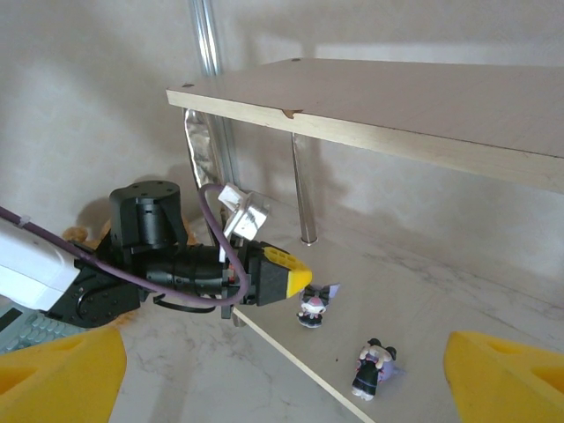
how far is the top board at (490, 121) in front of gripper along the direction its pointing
11.8 centimeters.

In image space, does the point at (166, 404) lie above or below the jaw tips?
Below.

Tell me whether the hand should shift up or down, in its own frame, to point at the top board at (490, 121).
Up.

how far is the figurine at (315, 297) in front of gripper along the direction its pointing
25.8 centimeters.

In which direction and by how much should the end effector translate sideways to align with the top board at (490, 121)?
Right 10.9 centimeters.

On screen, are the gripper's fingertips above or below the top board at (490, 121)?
Below.

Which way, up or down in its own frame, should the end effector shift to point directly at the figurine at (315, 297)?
Down.

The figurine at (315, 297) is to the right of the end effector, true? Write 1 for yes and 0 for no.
1

